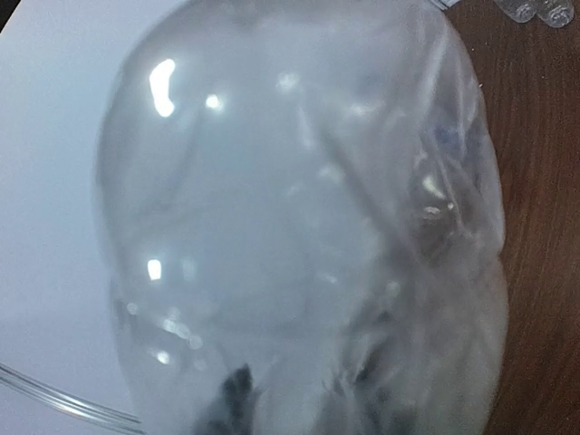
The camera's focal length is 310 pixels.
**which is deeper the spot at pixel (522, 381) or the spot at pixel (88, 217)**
spot at pixel (88, 217)

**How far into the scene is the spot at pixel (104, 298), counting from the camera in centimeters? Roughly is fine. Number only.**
46

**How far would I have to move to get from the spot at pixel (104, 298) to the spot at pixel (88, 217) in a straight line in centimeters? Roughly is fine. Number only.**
15

